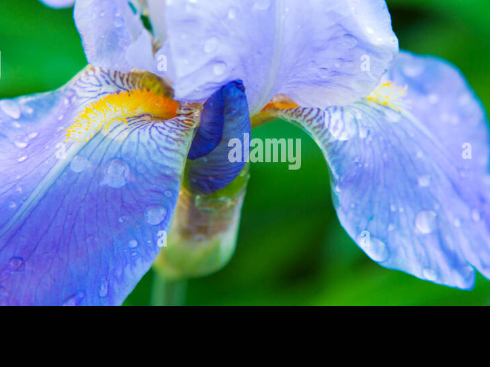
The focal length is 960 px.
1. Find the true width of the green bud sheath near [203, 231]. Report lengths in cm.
1.5 centimetres
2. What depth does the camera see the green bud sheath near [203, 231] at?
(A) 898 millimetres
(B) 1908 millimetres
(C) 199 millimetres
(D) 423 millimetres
C
